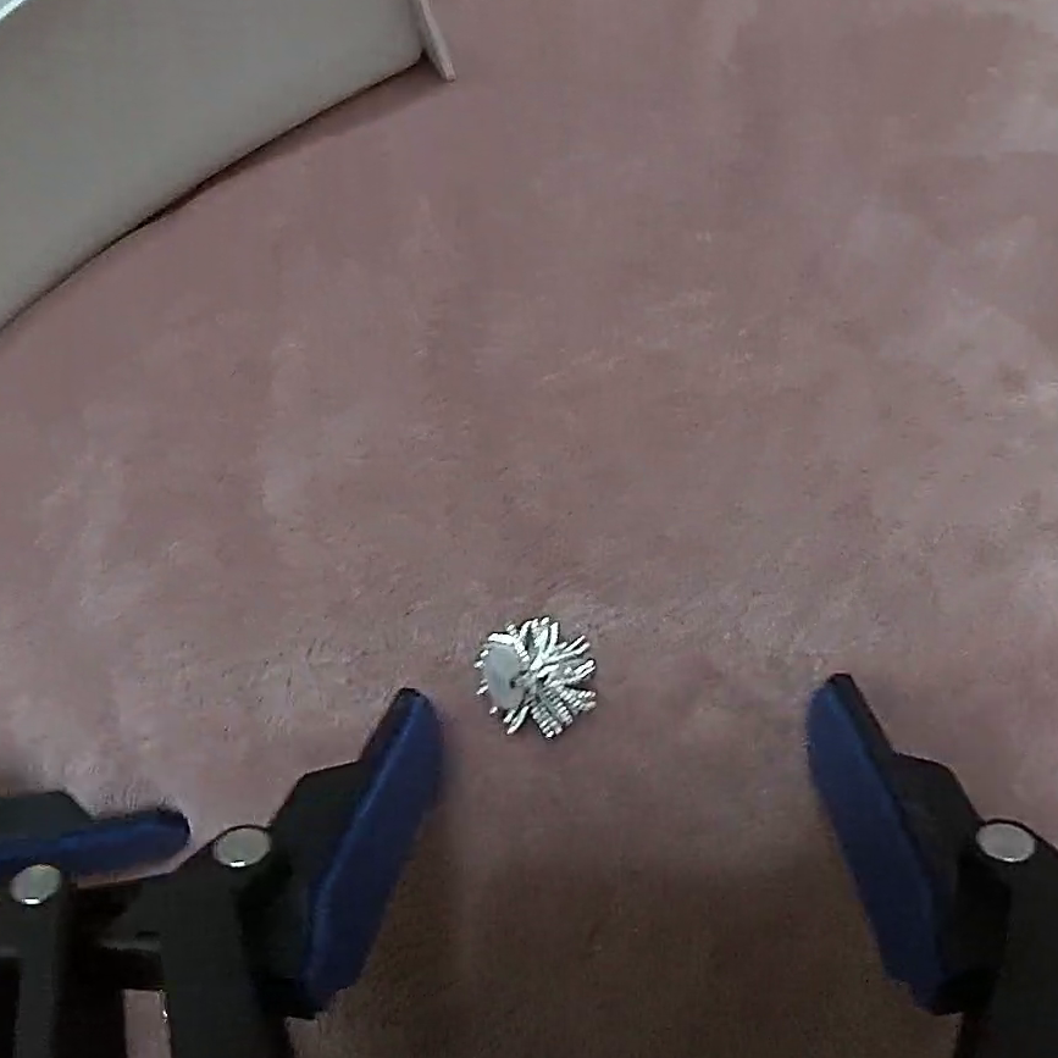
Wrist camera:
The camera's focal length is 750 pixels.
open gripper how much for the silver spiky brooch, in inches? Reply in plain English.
The breadth of the silver spiky brooch is about 0.8 in.
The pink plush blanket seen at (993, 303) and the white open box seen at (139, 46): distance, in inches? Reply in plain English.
From the pink plush blanket to the white open box it is 9.5 in.
